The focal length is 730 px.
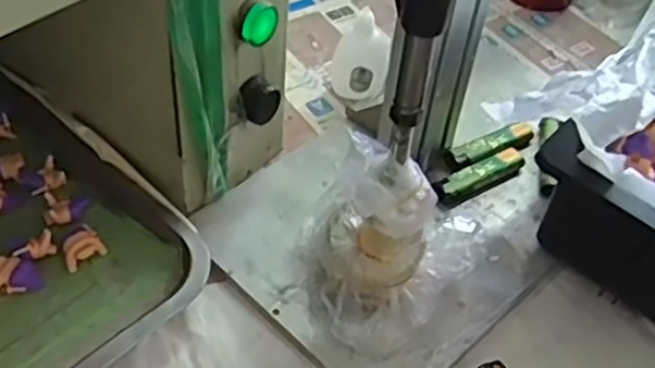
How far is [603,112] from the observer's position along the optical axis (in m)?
0.420

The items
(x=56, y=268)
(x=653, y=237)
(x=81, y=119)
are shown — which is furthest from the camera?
(x=81, y=119)

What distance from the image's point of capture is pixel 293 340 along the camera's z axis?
1.526 ft

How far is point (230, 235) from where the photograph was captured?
515mm

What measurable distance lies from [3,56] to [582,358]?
48.8 cm

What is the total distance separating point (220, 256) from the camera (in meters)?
0.501

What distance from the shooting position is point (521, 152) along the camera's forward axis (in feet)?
1.971

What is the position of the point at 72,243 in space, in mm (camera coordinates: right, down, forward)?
(-168, 39, 481)

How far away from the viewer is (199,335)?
0.466 meters

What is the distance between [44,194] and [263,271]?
6.33 inches

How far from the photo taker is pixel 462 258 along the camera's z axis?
48.7 cm

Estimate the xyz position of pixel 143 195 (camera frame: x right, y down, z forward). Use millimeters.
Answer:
(-128, 8, 508)

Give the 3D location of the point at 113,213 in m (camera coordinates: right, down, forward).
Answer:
(-0.148, 0.021, 0.508)

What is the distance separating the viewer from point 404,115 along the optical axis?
37.2 cm

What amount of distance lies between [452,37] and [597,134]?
113 millimetres

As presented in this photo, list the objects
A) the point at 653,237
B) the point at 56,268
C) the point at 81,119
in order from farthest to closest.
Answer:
the point at 81,119 > the point at 56,268 > the point at 653,237

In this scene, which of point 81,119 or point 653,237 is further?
point 81,119

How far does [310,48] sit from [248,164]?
17.6 centimetres

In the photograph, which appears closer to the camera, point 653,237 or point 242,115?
point 653,237

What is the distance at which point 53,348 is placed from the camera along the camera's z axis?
0.437 meters

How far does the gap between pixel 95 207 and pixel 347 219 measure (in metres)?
0.183

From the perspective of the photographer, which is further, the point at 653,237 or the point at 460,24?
the point at 460,24

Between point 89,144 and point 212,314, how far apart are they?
0.154 metres
